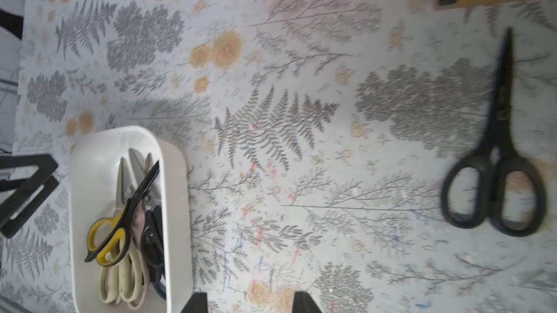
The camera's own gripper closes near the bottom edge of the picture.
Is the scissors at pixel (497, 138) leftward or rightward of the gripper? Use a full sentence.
Compared with the jaws, the scissors at pixel (497, 138) is off to the right.
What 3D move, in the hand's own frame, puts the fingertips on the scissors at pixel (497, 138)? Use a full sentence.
Using the gripper's own axes, the move from the fingertips to the scissors at pixel (497, 138) is 224 mm right, 29 mm up and 135 mm forward.
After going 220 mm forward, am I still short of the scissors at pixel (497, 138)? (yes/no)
No
